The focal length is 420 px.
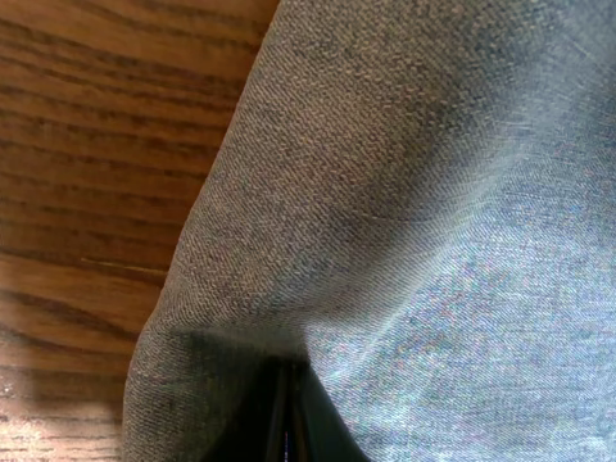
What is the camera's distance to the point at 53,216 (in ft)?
0.249

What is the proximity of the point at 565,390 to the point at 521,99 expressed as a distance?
0.313 ft

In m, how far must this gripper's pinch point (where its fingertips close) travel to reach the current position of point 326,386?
0.014

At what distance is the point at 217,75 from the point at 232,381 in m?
0.064

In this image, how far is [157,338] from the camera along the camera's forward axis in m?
0.082

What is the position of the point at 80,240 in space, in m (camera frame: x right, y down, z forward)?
(-0.044, 0.002, 0.079)

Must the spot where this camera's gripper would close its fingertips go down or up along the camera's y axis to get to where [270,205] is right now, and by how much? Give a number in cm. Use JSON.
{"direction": "up", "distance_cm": 3.9}

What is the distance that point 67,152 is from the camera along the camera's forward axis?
74 millimetres

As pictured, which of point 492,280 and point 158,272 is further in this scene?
point 492,280

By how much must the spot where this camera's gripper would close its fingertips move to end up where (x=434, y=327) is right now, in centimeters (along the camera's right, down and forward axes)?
(3.8, -0.9, 1.3)

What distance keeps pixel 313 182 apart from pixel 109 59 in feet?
0.143

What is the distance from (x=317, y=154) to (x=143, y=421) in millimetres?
66

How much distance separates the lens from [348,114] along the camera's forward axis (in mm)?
80

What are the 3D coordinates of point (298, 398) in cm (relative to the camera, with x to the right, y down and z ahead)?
(-0.2, 2.9, 7.2)

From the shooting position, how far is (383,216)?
0.087 metres

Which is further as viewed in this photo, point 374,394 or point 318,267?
point 374,394

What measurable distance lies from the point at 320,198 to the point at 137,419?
0.060m

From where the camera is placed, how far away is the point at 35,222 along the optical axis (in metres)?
0.075

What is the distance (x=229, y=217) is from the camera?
3.20 inches

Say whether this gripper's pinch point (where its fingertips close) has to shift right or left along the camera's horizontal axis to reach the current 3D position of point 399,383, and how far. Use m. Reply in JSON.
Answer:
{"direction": "right", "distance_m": 0.029}

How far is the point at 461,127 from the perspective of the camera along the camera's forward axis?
0.085 meters

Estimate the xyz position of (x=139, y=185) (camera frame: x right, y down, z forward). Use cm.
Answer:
(-3.3, -0.9, 8.0)

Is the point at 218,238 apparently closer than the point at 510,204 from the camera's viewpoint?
Yes

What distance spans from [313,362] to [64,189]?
0.065m

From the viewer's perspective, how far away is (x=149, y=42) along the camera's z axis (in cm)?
7.5
